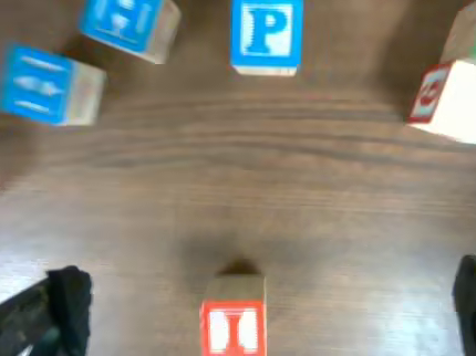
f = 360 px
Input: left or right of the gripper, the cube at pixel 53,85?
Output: Left
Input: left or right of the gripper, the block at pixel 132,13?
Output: Left
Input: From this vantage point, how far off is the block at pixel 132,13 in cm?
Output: ~15.7 centimeters
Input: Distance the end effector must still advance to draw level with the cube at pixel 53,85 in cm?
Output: ~8.8 centimeters
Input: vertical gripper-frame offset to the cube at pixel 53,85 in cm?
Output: 3.0 centimeters up
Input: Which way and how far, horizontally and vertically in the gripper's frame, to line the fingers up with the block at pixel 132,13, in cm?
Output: 5.6 centimeters left, 6.0 centimeters up
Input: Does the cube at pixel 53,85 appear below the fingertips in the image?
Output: No
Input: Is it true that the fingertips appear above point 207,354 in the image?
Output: Yes
